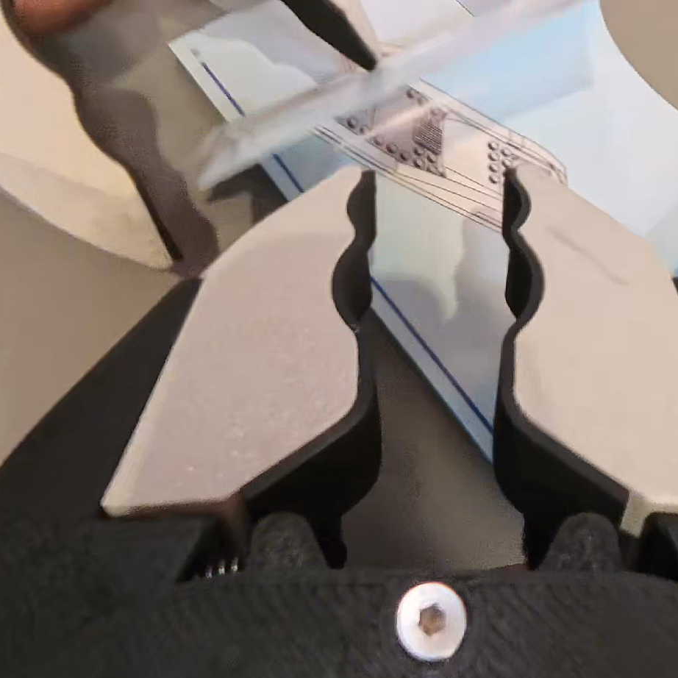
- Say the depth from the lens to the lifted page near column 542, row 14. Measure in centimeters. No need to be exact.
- 18 cm.
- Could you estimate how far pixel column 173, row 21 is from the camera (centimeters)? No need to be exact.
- 22 cm.
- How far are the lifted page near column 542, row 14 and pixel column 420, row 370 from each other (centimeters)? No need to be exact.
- 13 cm.
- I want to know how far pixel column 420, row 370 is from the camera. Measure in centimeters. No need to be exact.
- 18 cm.
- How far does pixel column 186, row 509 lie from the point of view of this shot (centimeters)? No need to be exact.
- 7 cm.
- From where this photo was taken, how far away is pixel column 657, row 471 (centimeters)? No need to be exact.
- 6 cm.
